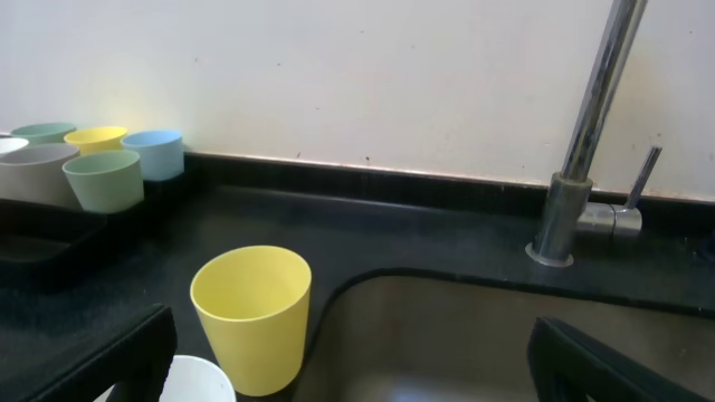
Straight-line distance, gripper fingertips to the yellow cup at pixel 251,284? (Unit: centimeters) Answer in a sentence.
The Euclidean distance from the gripper fingertips to the yellow cup at pixel 251,284 is 18.7 centimeters.
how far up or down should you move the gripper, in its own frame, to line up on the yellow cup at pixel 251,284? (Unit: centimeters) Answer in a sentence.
The gripper's vertical error to the yellow cup at pixel 251,284, expressed in its own frame, is 10.5 centimeters down.
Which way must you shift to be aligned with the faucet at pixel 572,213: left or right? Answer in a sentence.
To center on the faucet at pixel 572,213, the arm must translate right.
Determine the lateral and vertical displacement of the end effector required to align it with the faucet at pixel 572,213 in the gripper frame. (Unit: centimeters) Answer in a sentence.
To center the faucet at pixel 572,213 on the tool axis, the gripper moves 20.7 centimeters right and 10.2 centimeters down.
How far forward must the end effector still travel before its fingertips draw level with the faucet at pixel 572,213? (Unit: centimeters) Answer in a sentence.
Depth-wise, along the approach, the faucet at pixel 572,213 lies in front of the fingers by 23.9 centimeters.
